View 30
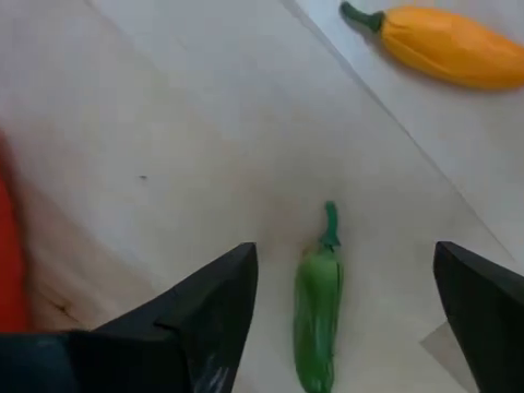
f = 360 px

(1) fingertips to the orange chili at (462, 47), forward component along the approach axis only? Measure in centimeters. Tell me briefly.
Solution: That'd be 1.1 cm.
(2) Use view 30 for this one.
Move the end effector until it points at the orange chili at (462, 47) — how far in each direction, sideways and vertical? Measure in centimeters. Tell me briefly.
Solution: Shift it 3.1 cm to the right and 6.1 cm up.
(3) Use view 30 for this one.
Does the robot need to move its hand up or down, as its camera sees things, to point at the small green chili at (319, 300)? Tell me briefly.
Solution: Camera frame says down.
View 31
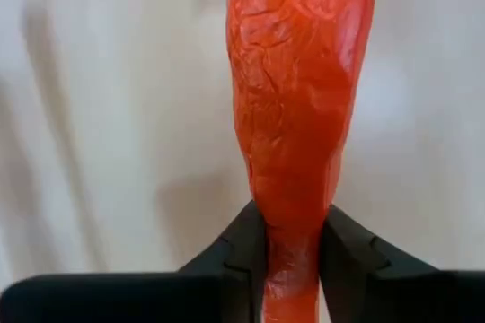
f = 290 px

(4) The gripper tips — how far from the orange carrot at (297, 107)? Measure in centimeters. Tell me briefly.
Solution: Close to 5.4 cm.
